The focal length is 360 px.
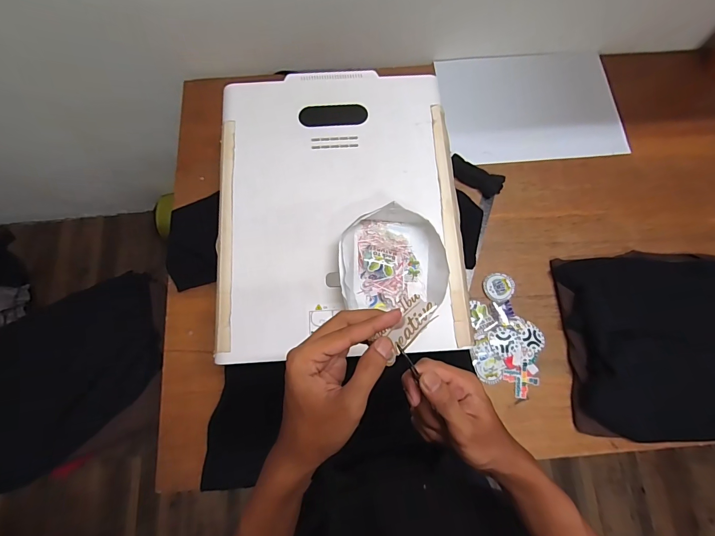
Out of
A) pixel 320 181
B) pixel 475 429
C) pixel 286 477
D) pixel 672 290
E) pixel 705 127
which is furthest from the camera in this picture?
pixel 705 127

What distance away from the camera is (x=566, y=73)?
856mm

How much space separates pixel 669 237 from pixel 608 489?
3.703 ft

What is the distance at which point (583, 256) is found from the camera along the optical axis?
0.753 meters

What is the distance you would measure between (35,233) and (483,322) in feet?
6.534

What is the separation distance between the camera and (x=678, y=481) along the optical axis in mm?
1359

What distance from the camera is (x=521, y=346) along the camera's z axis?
70.1cm

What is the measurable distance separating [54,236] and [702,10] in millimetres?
2383

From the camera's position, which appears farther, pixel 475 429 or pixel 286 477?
pixel 475 429

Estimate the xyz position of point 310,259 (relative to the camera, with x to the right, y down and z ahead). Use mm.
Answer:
(-77, -14, 579)

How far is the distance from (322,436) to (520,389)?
543 mm

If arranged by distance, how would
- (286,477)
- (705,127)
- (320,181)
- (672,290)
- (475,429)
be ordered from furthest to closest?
1. (705,127)
2. (672,290)
3. (320,181)
4. (475,429)
5. (286,477)

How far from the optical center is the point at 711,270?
70.3 centimetres

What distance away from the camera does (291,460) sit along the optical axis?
11.09 inches

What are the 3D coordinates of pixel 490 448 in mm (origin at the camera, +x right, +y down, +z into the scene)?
(119, 162, 319)

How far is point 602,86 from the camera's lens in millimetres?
840

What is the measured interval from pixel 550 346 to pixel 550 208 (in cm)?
29.4

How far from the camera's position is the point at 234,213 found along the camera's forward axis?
0.597 m

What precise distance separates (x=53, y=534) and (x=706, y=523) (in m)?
2.427

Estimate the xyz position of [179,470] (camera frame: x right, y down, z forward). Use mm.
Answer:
(-330, 376, 660)

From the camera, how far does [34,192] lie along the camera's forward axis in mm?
1588

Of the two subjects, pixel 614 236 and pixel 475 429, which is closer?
pixel 475 429

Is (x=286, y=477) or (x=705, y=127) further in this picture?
(x=705, y=127)
